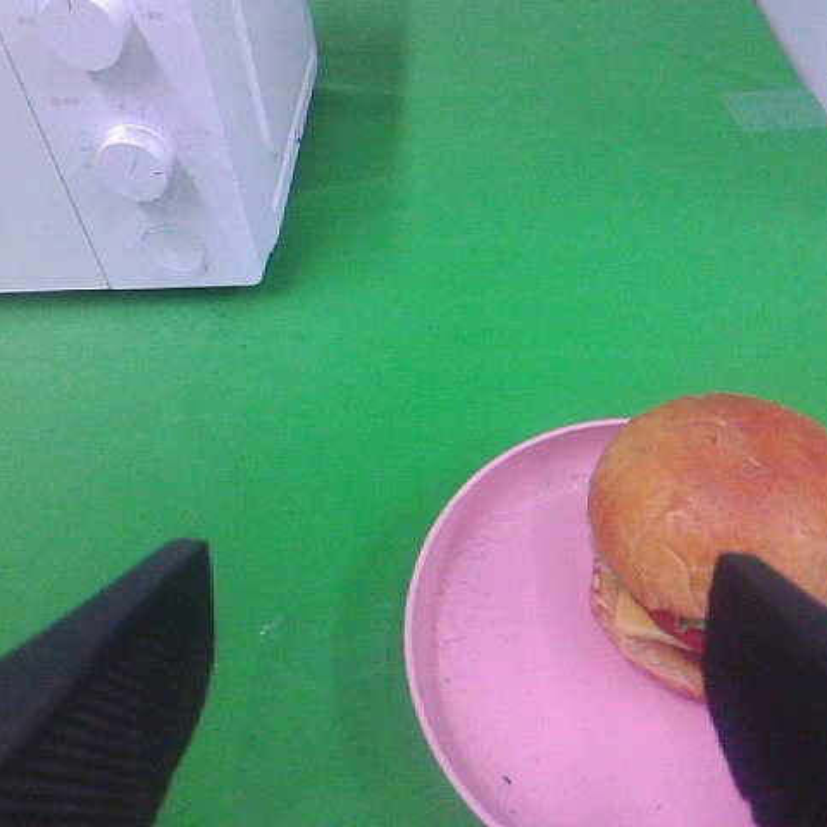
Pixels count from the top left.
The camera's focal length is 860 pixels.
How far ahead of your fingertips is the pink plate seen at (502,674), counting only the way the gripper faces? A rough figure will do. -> Approx. 19 centimetres.
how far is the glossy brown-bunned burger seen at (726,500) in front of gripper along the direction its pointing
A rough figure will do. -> 17 centimetres or so.
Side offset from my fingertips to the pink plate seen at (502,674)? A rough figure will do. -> Roughly 2 centimetres right.
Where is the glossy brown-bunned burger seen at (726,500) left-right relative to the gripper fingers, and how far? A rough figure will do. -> My estimate is 9 centimetres right.
